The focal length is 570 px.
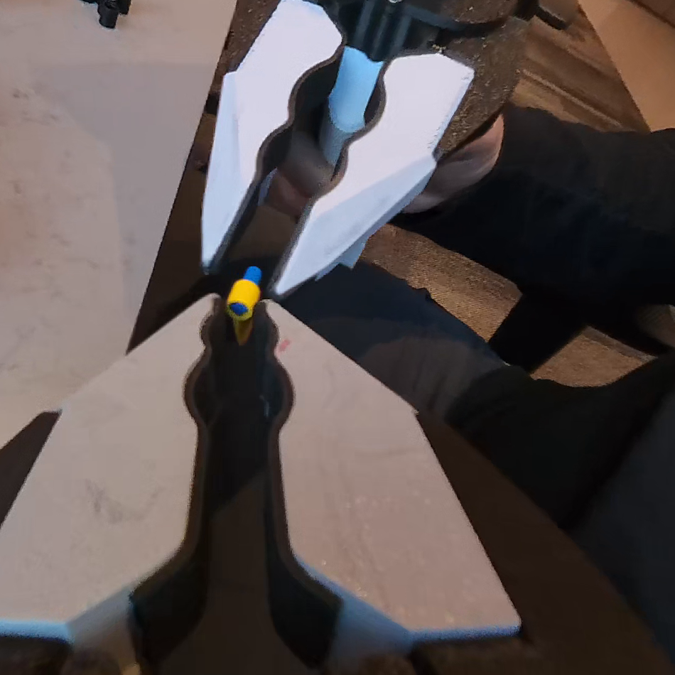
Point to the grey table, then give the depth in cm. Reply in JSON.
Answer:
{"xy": [16, 192], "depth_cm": 16.6}

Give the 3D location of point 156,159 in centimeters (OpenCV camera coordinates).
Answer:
(-7.0, -6.7, 20.9)

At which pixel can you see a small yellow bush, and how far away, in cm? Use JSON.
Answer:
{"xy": [240, 293], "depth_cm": 13.7}

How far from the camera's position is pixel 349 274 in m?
0.387

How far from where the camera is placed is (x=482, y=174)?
11.97 inches

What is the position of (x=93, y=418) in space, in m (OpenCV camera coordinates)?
(-0.041, 0.013, 0.087)

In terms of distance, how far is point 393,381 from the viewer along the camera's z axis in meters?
0.343

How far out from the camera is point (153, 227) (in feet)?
0.618

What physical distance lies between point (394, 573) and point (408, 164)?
0.127m

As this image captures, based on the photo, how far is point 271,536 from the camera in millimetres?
75

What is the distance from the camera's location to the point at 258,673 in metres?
0.128

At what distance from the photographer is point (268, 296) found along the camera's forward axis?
0.155 m

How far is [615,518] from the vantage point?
0.720 ft
